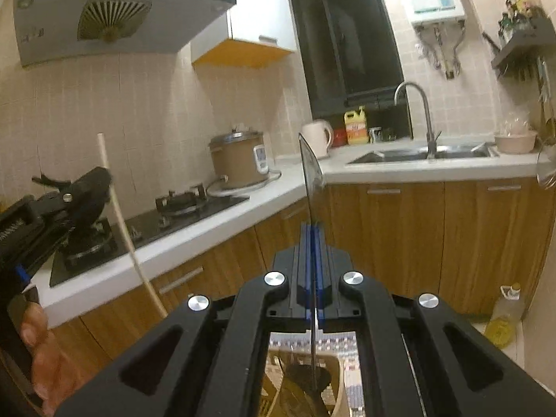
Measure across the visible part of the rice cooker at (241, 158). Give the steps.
Real size ≈ 24.7 cm
Opposite edges: (213, 164), (266, 154)
Size in pixels = √((266 − 213)² + (164 − 154)²) = 54 px
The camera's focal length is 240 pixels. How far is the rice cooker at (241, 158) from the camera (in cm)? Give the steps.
Depth = focal length × real size ÷ size in pixels = 240 × 24.7 ÷ 54 = 109.8 cm
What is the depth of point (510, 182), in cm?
67.0
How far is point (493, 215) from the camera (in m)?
0.734
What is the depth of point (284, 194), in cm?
83.8
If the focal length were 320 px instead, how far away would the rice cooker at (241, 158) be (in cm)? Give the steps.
Depth = focal length × real size ÷ size in pixels = 320 × 24.7 ÷ 54 = 146.4 cm
